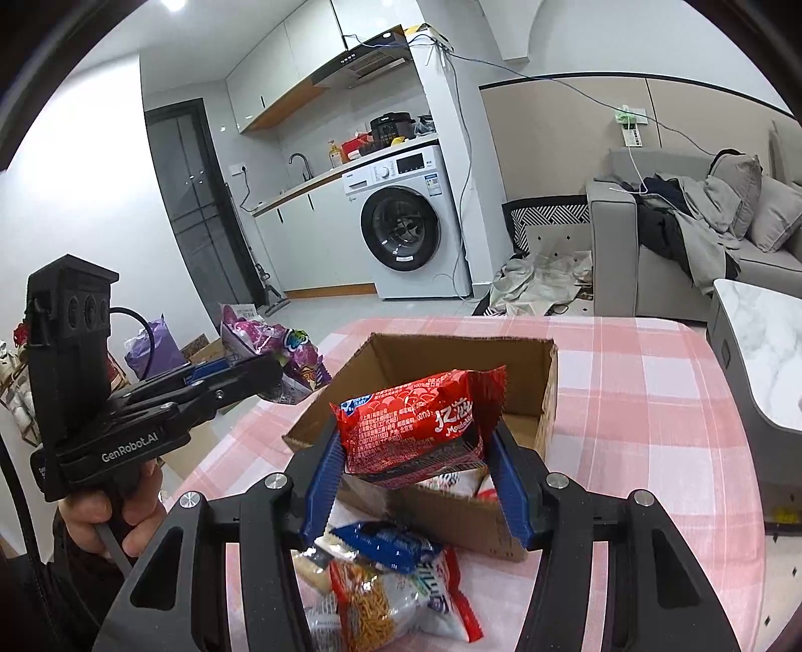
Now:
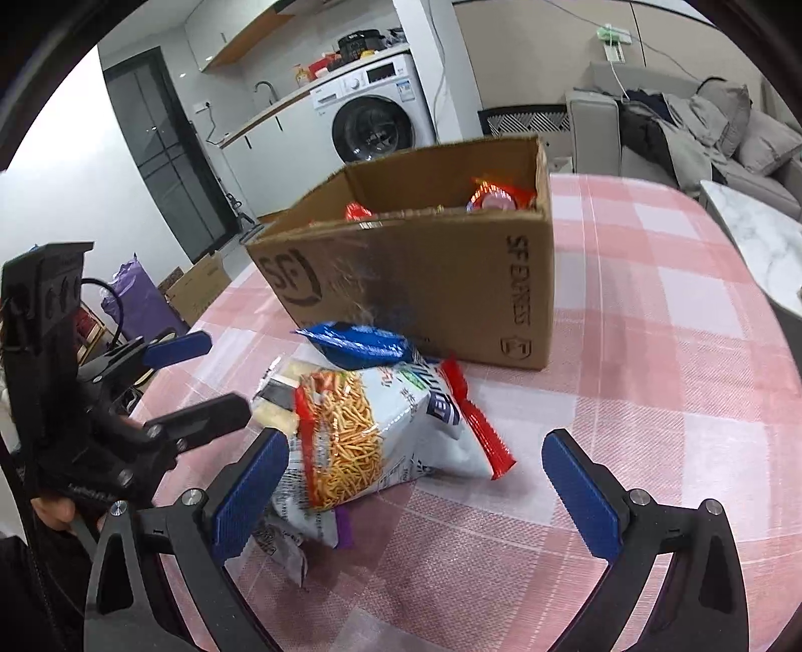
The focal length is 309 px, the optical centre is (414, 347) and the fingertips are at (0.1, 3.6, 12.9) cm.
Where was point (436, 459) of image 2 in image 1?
[431, 629]
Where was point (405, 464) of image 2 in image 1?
[409, 630]
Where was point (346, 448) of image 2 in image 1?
[371, 627]
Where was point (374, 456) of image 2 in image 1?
[389, 632]
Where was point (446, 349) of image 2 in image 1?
[447, 542]
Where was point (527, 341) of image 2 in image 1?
[510, 550]
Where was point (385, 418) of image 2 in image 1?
[398, 611]
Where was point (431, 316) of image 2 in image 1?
[438, 527]
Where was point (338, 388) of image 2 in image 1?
[365, 584]
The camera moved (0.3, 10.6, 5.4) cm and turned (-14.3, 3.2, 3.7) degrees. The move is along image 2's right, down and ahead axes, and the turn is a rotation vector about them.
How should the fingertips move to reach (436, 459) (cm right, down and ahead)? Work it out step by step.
Same point in image 1: (431, 629)
Lens distortion: too large to triangulate
Depth: about 15.1 cm
Right of the camera: about 1.1 cm
Down from the camera: about 5.8 cm
From the fingertips = (right, down, depth) - fingertips = (1.1, 5.8, 15.1) - (0.1, 3.6, 12.9) = (1.0, 2.2, 2.2) cm
Would closing now pinch that exact spot? no
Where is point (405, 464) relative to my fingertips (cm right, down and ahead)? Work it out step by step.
Same point in image 1: (409, 630)
Lens distortion: too large to triangulate
Depth: about 14.8 cm
Right of the camera: about -0.5 cm
Down from the camera: about 5.9 cm
From the fingertips = (right, down, depth) - fingertips = (-0.5, 5.9, 14.8) - (0.1, 3.6, 12.9) = (-0.6, 2.3, 1.9) cm
Would closing now pinch that exact spot? no
